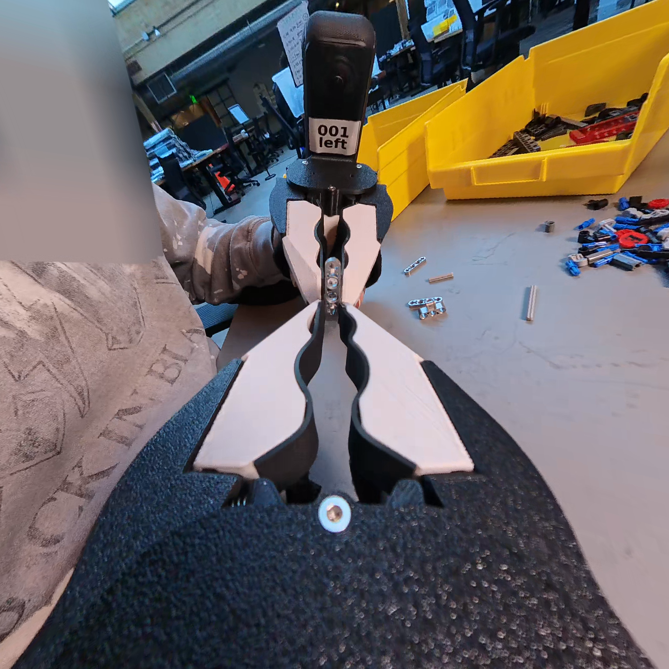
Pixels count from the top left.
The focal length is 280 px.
**Question:** Measure the straight-line distance from the surface at (484, 9) to the surface at (347, 152).
1: 367cm
2: 188cm
**Answer:** 1: 367cm

**Question:** Distance, the surface at (474, 112) to the surface at (515, 384)?
1: 74cm
2: 132cm
3: 42cm
**Answer:** 3: 42cm

**Question:** how far away is the surface at (347, 152) from the camera in this shot
1: 23cm
2: 36cm
**Answer:** 1: 23cm

**Question:** Which has the larger depth value, the surface at (241, 139) or the surface at (474, 112)?
1: the surface at (474, 112)
2: the surface at (241, 139)
**Answer:** 2: the surface at (241, 139)

**Question:** Please tell me the depth of the surface at (267, 460) as seen from the camera.
1: 6cm
2: 3cm
3: 27cm
4: 13cm
**Answer:** 1: 6cm

**Question:** Between the surface at (484, 9) and the surface at (515, 384), what's closest to the camera?
1: the surface at (484, 9)
2: the surface at (515, 384)
**Answer:** 2: the surface at (515, 384)

**Question:** Where along the depth axis is the surface at (486, 401), counting from the camera?
1: 32cm
2: 10cm
3: 18cm
**Answer:** 3: 18cm

**Question:** I'd like to know the distance between the surface at (241, 139) and the surface at (267, 460).
1: 340cm
2: 626cm
3: 185cm
**Answer:** 2: 626cm

